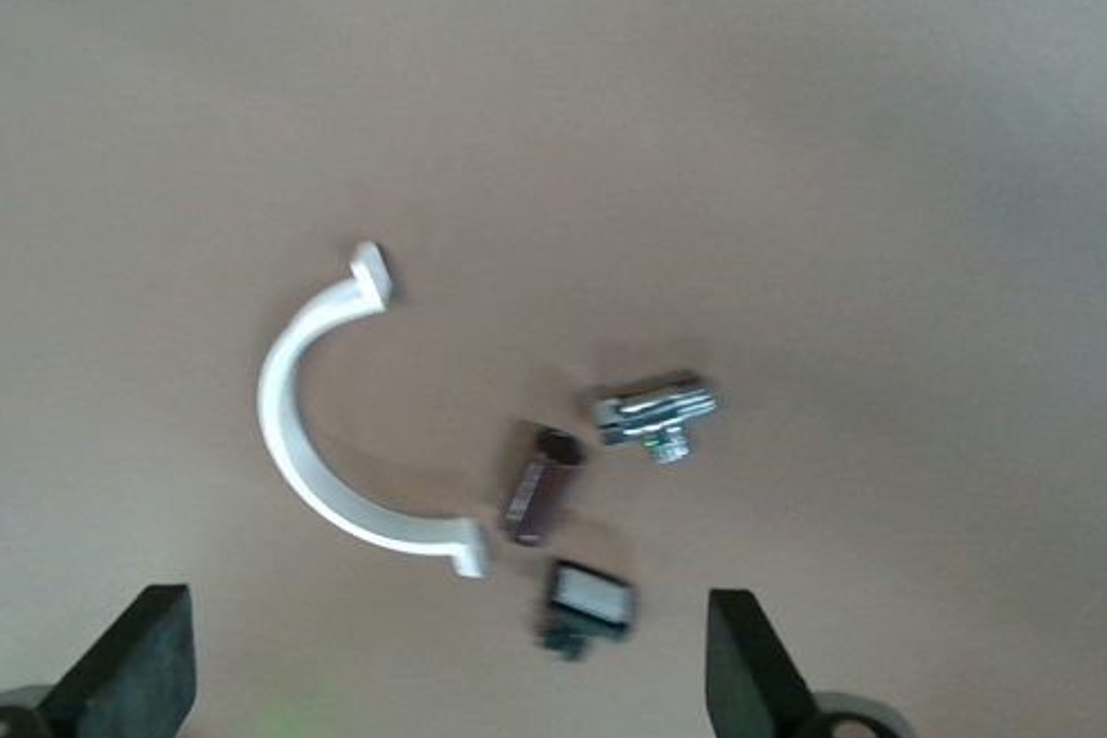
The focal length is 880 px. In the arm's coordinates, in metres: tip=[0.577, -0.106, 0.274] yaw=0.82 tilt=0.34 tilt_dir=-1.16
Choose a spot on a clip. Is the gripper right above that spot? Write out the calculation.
Clip: at (286, 435)
Where the gripper would land: (562, 209)
Error right in the image ≈ -0.150 m
Error up in the image ≈ -0.129 m
Image right, in the arm's axes = (cos(yaw), sin(yaw)) = (cos(0.82), sin(0.82)) = (0.682, 0.731)
Image up, in the arm's axes = (-sin(yaw), cos(yaw)) = (-0.731, 0.682)
Move = error right · image right + error up · image up = -0.150 · (0.682, 0.731) + (-0.129) · (-0.731, 0.682) = (-0.008, -0.198) m
Goal = tip + move = (0.577, -0.106) + (-0.008, -0.198) = (0.569, -0.304) m
Length of the move = √((-0.008)² + (-0.198)²) = 0.198 m
Lined up (within 0.02 m)? 0.198 ≥ 0.02, so no
